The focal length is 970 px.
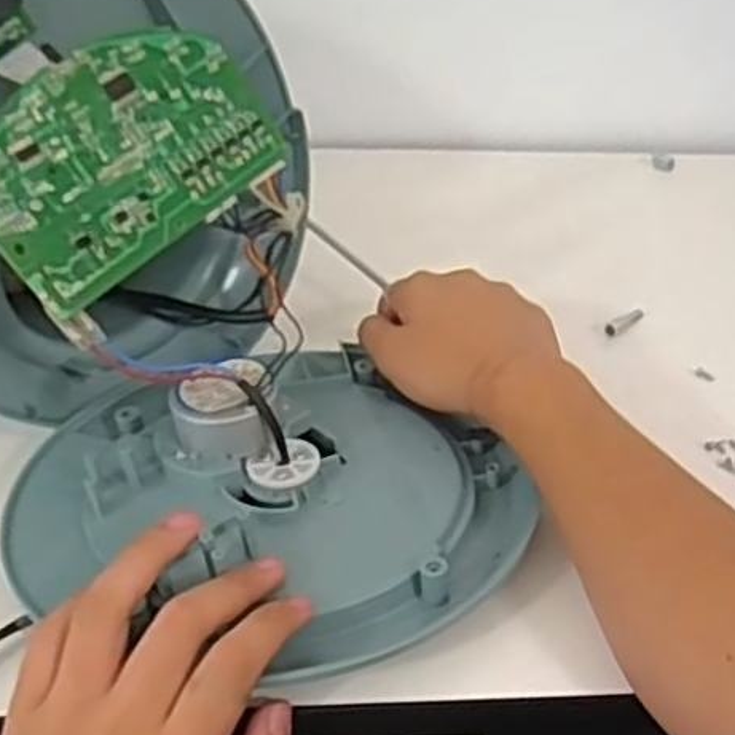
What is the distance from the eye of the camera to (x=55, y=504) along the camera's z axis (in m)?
0.468

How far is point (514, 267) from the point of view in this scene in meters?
0.692

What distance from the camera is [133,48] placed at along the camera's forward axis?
1.553 feet

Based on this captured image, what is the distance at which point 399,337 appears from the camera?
1.703 ft

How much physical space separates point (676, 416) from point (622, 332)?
8.4 centimetres

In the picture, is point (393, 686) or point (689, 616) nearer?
point (689, 616)

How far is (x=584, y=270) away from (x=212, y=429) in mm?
315

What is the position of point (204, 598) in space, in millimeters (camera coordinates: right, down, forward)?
(-61, 90, 386)

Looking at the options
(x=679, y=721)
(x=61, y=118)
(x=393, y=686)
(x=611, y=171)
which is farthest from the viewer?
(x=611, y=171)

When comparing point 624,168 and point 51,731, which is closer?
point 51,731

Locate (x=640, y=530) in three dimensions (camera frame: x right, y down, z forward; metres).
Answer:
(0.109, 0.064, 0.375)

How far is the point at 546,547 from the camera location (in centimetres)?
43.9

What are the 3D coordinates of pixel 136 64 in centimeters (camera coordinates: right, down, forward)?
(-9.5, -12.8, 47.5)

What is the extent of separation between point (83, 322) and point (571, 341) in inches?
11.26

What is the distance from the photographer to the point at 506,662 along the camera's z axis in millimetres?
398

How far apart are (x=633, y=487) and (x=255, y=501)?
0.179 metres

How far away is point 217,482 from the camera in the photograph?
467 millimetres

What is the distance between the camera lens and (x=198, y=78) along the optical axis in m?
0.491

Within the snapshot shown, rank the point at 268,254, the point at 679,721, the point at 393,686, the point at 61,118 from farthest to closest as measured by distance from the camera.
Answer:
1. the point at 268,254
2. the point at 61,118
3. the point at 393,686
4. the point at 679,721

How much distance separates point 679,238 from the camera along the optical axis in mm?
716

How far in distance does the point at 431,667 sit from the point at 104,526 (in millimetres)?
159

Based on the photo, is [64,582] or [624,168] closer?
[64,582]

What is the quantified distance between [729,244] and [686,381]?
0.590 feet
